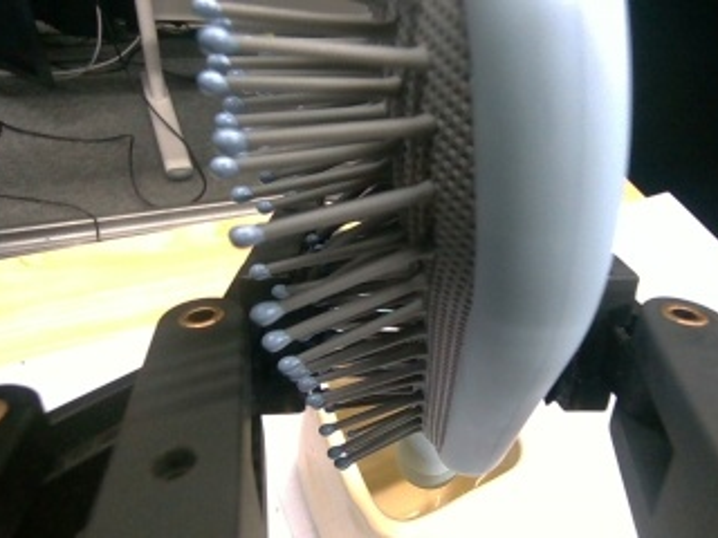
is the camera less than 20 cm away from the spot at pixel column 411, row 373 Yes.
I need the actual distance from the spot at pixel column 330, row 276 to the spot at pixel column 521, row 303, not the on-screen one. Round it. About 3 cm.
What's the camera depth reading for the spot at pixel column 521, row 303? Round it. About 6 cm.
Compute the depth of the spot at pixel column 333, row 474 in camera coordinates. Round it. About 19 cm.
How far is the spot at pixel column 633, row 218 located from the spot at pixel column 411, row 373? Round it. About 48 cm.
